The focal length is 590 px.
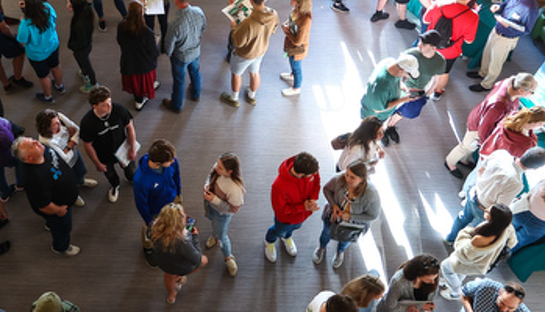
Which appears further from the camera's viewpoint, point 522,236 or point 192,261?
point 522,236

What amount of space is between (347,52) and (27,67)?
13.6ft

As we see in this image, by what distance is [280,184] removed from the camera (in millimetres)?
4903

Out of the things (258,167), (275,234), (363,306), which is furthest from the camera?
(258,167)

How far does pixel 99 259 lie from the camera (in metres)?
5.44

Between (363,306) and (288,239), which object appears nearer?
(363,306)

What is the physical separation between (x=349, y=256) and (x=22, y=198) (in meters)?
3.33

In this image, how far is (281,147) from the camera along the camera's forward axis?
6690 millimetres

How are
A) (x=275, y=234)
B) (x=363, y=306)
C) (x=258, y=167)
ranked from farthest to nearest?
(x=258, y=167)
(x=275, y=234)
(x=363, y=306)

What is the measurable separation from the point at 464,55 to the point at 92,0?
5.11 metres

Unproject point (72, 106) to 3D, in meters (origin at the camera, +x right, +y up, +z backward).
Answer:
(-2.37, 0.58, -6.73)

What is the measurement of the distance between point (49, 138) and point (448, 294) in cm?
375

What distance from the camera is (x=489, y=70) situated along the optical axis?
762 cm

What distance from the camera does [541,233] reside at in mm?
5487

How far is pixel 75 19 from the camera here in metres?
5.95

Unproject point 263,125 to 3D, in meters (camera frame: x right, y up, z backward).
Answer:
(-0.14, 0.35, -6.88)

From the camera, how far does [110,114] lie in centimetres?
500

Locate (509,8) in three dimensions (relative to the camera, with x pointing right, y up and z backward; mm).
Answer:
(2600, 1651, -7133)

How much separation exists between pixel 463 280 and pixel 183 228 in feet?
8.86

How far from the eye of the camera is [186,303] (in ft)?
17.3

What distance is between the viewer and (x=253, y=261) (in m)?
5.65

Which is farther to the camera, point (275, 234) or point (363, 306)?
point (275, 234)

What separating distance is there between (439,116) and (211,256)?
133 inches
